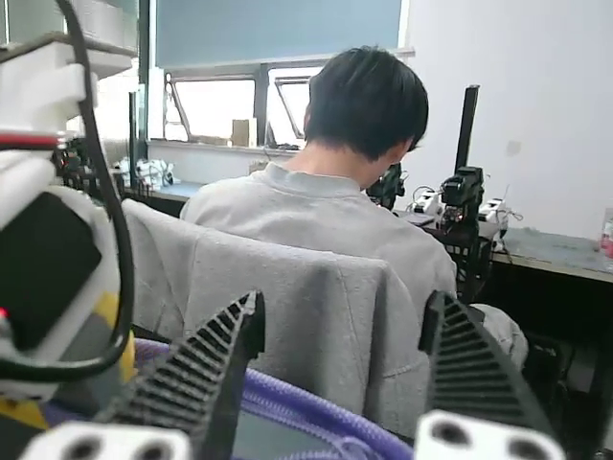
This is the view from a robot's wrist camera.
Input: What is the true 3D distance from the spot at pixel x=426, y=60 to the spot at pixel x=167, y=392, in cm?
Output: Around 220 centimeters
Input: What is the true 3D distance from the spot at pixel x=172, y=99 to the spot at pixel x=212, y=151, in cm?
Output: Around 55 centimeters
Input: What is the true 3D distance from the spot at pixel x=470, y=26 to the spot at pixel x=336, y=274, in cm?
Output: Around 181 centimeters
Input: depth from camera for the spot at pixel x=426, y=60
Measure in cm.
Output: Around 204 centimeters
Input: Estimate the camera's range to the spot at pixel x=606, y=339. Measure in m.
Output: Around 1.50 meters
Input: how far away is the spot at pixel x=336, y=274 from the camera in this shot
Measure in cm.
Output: Around 52 centimeters
